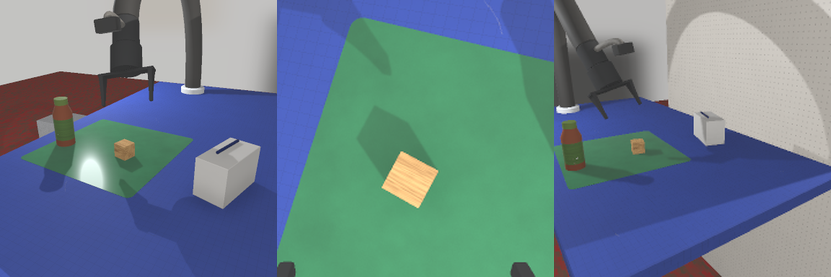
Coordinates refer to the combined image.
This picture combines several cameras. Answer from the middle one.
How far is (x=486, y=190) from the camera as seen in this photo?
9.43 inches

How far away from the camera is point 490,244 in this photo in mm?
234

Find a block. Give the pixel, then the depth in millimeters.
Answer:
[410, 179], 214 millimeters

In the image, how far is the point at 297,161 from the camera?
0.834 ft

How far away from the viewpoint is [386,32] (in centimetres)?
26.3
